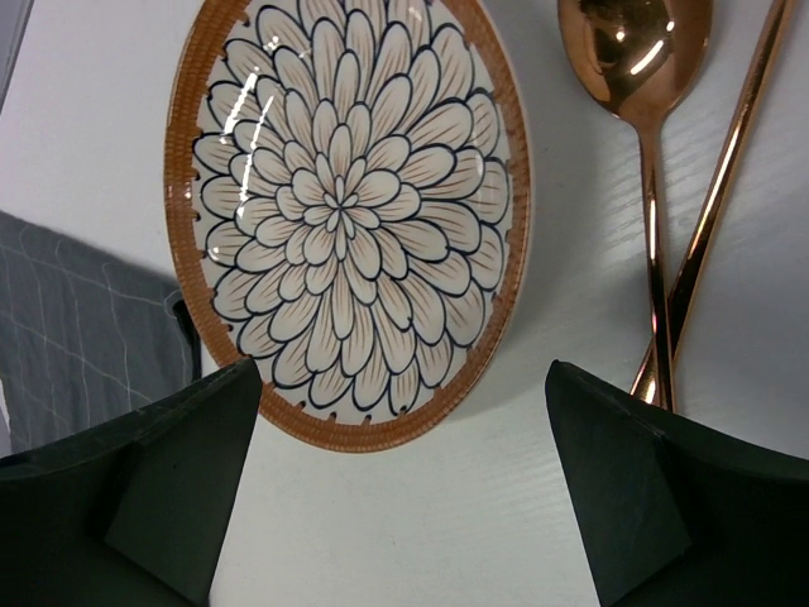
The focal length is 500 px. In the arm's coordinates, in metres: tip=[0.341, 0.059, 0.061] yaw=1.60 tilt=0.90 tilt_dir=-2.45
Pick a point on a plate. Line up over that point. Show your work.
Plate: at (349, 167)
Where the gripper would land: (458, 346)
Offset right in the image ≈ -0.065 m
Offset up in the image ≈ 0.064 m
Image right, in the arm's axes = (cos(yaw), sin(yaw)) = (cos(1.60), sin(1.60)) = (-0.029, 1.000)
Image up, in the arm's axes = (-sin(yaw), cos(yaw)) = (-1.000, -0.029)
Move = offset right * image right + offset up * image up = -0.065 * (-0.029, 1.000) + 0.064 * (-1.000, -0.029) = (-0.062, -0.067) m
Goal = tip + move = (0.341, 0.059) + (-0.062, -0.067) = (0.279, -0.008) m
Length of the move = sqrt((-0.062)^2 + (-0.067)^2) = 0.091 m
Lined up already (within 0.02 m)? 0.091 >= 0.02, so no
